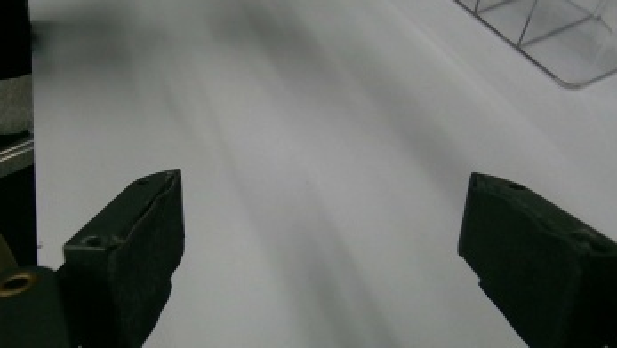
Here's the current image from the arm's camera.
depth order the point at <159, 325> vs the point at <607, 50> - farther = the point at <607, 50>
depth order the point at <560, 212> vs the point at <425, 57> - farther = the point at <425, 57>
depth order the point at <356, 116> vs the point at <75, 89> - farther = the point at <75, 89>
depth reading for the point at <27, 112> = 1217 millimetres
